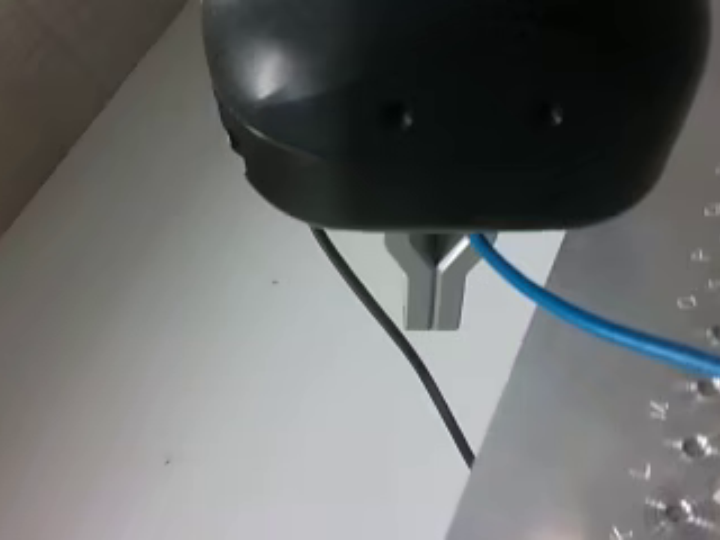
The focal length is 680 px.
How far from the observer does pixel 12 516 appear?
1364mm

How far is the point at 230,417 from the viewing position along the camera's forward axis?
125.3 centimetres

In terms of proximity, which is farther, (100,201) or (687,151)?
(100,201)

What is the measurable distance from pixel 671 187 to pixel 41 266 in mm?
1931

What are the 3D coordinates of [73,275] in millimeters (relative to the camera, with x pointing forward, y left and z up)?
(1809, 746, -15)

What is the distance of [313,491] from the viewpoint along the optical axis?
3.511ft

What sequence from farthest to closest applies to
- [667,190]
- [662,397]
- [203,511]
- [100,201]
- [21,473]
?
1. [100,201]
2. [21,473]
3. [203,511]
4. [667,190]
5. [662,397]

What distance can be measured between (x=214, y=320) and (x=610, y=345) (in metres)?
1.28

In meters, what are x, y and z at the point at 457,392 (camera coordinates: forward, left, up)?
(1.037, -0.150, -0.188)

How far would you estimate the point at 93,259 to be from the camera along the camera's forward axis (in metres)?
1.81

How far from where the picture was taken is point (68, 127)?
2230 mm

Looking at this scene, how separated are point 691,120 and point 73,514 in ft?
4.35

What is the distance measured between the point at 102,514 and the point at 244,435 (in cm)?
31.0

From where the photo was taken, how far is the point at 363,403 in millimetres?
1131

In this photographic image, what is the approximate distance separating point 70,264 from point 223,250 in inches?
20.73

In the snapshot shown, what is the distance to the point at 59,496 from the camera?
4.379 feet

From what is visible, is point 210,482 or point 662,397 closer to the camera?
point 662,397

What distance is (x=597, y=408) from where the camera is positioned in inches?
8.36

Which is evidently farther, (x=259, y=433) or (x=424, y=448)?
(x=259, y=433)

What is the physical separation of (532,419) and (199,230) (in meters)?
1.53

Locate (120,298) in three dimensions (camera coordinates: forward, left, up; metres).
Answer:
(1.650, 0.571, -0.068)

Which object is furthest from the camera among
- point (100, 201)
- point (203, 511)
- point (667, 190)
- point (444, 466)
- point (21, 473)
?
point (100, 201)

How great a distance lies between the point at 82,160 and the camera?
2.22 meters
